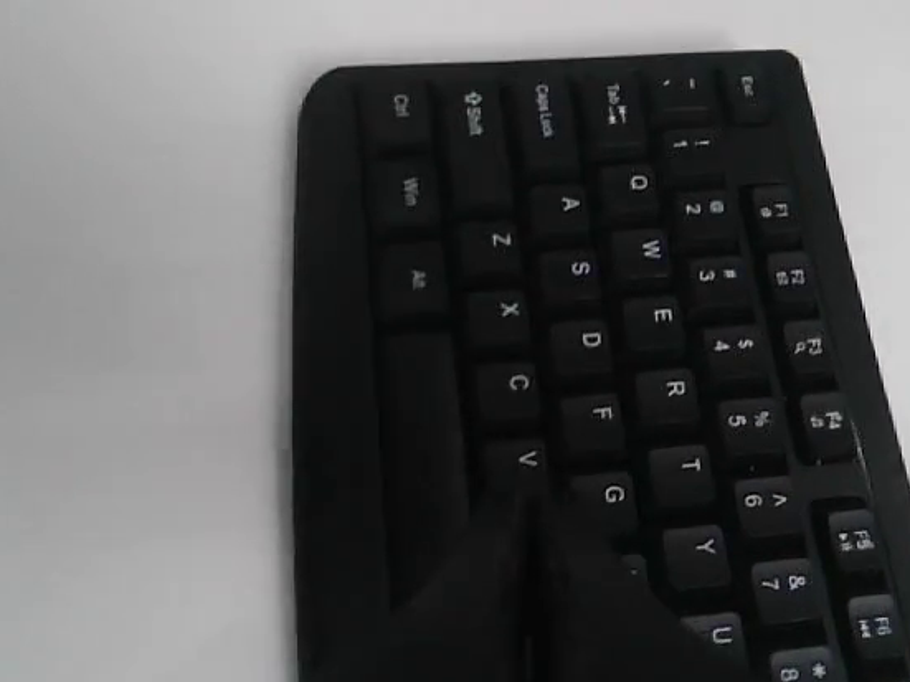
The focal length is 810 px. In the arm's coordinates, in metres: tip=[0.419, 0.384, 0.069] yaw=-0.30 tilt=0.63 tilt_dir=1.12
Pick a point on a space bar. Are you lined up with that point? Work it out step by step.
Space bar: at (418, 446)
Going straight down, the gripper lands at: (483, 587)
Offset right in the picture ≈ -0.018 m
Offset up in the picture ≈ 0.031 m
Picture right, in the arm's axes = (cos(yaw), sin(yaw)) = (cos(-0.30), sin(-0.30)) = (0.955, -0.296)
Picture up, in the arm's axes = (-sin(yaw), cos(yaw)) = (0.296, 0.955)
Move = offset right × picture right + offset up × picture up = -0.018 × (0.955, -0.296) + 0.031 × (0.296, 0.955) = (-0.008, 0.035) m
Target = tip + move = (0.419, 0.384) + (-0.008, 0.035) = (0.411, 0.419) m
Distance to move = √((-0.008)² + 0.035²) = 0.036 m
Lined up (within 0.02 m)? 0.036 ≥ 0.02, so no
